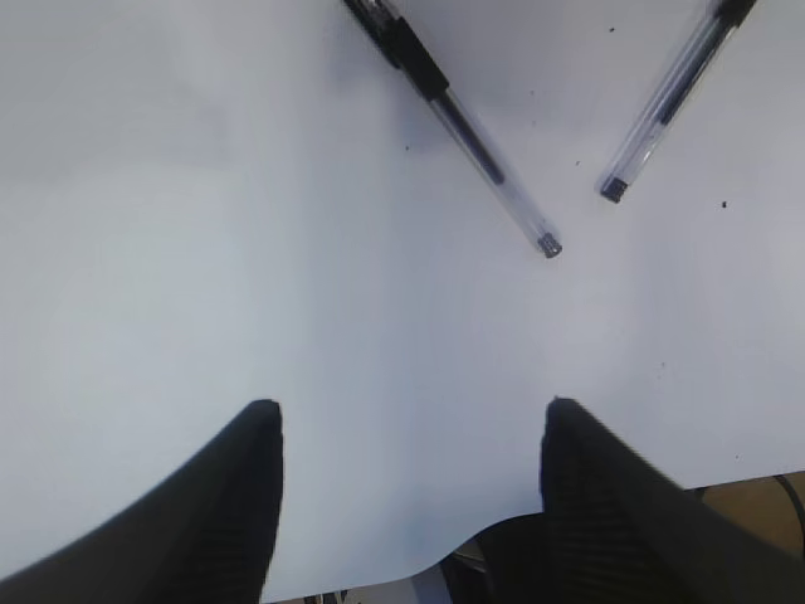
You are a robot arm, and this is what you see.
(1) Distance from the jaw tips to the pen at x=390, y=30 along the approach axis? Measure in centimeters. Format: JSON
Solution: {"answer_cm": 14.2}
